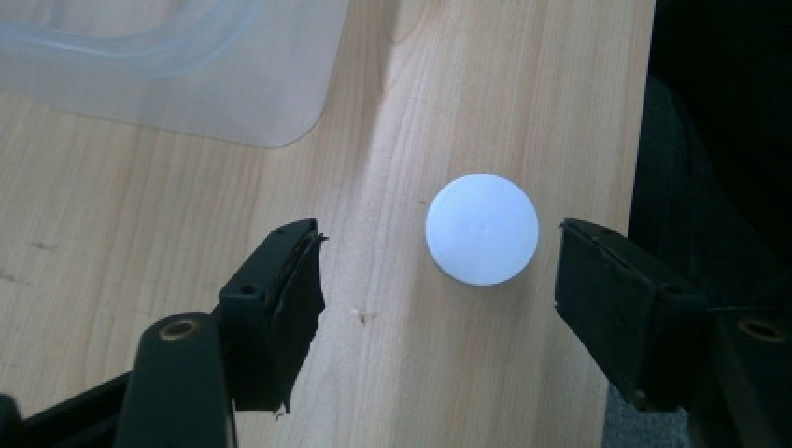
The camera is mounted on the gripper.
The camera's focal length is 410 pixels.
Let's figure out how wide the white cap at [482, 228] is. Use centimetres.
Answer:
4.0 centimetres
farther from camera: the box at [169, 64] or the white cap at [482, 228]?
Answer:
the white cap
